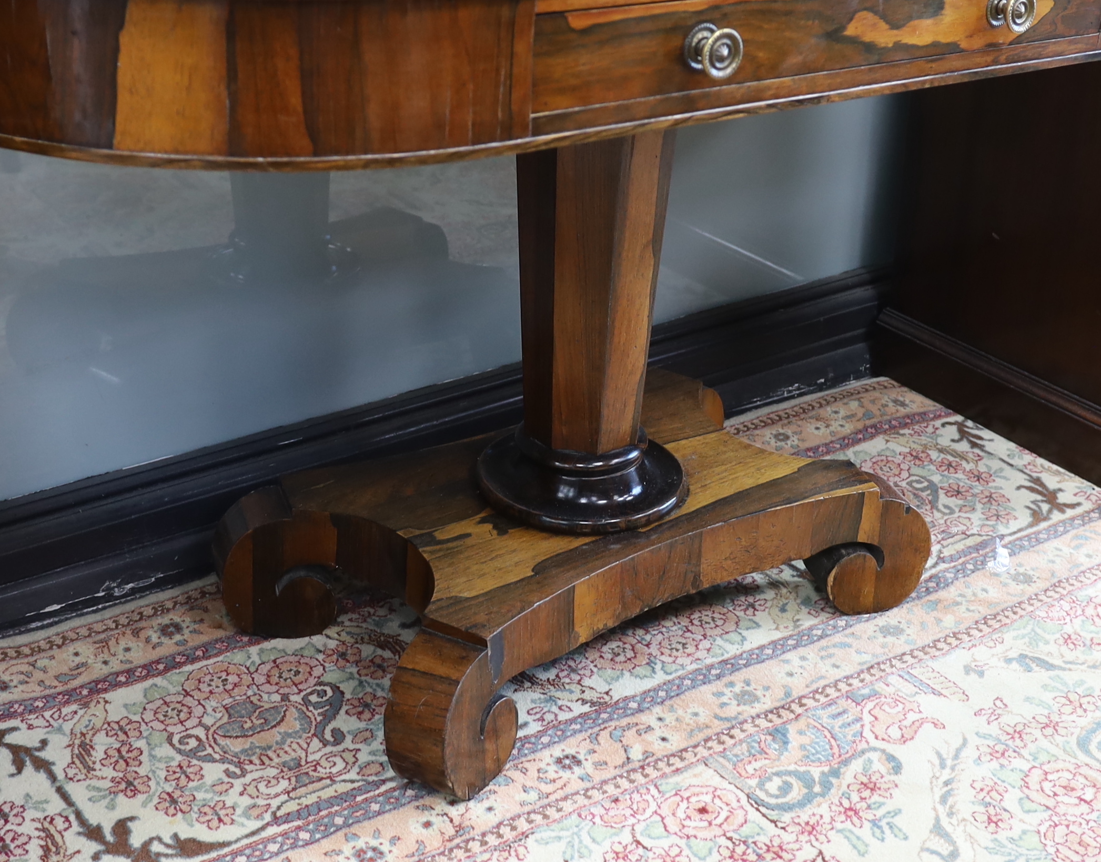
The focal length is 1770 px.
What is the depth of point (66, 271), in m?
1.55
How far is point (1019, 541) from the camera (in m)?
1.76
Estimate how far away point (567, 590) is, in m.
1.45
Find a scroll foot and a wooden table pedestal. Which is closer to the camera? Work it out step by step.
Scroll foot: at (448, 717), depth ≈ 135.6 cm
Wooden table pedestal: at (562, 489), depth ≈ 153.2 cm
Comparison: 135.6 < 153.2
Answer: scroll foot
